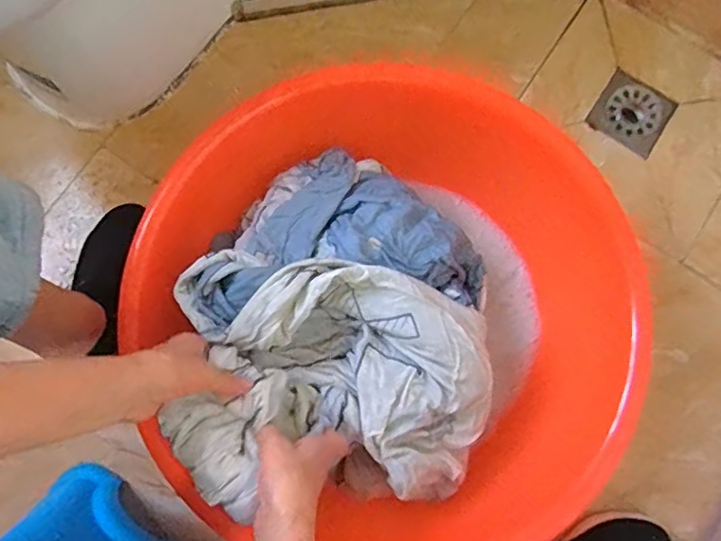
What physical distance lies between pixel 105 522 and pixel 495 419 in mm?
451

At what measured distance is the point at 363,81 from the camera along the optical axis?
649 mm

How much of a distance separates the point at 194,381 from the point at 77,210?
1.388ft

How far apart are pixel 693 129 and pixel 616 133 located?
10.6cm

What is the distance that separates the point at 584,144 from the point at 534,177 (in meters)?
0.188

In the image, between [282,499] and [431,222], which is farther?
[431,222]

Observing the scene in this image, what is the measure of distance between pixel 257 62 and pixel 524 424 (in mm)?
604

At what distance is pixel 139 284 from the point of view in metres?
0.599

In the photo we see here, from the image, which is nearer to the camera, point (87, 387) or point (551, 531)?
point (87, 387)

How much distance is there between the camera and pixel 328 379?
1.907 feet

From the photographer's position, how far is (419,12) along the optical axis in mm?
833

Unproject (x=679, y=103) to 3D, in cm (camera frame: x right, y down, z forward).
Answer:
(45.6, -23.8, 82.4)

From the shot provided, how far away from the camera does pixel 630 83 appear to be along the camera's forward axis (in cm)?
83.1

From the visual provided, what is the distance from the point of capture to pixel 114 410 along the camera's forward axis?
1.376ft

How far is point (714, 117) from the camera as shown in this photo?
32.20 inches

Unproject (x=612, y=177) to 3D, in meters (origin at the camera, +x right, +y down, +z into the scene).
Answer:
(0.349, -0.128, 0.799)

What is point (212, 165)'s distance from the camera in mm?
635

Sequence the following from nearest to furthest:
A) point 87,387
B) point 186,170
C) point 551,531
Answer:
point 87,387
point 551,531
point 186,170

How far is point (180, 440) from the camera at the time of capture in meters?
0.484

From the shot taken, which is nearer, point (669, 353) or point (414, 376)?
point (414, 376)

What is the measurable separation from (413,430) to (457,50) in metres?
0.548

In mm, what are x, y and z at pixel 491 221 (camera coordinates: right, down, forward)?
(170, -63, 748)

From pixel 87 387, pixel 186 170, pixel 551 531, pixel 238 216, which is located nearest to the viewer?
pixel 87 387
